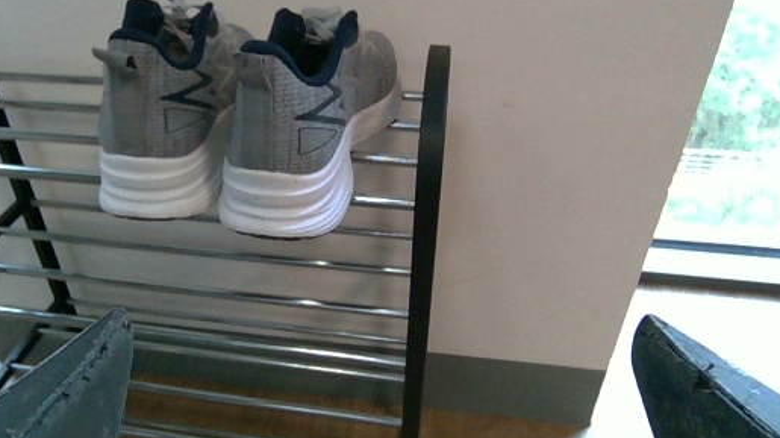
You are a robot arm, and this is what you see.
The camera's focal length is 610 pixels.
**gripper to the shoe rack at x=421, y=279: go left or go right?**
Looks like right.

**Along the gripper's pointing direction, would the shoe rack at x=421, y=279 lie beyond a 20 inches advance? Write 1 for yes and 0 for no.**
0

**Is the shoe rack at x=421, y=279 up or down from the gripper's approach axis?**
Move down.

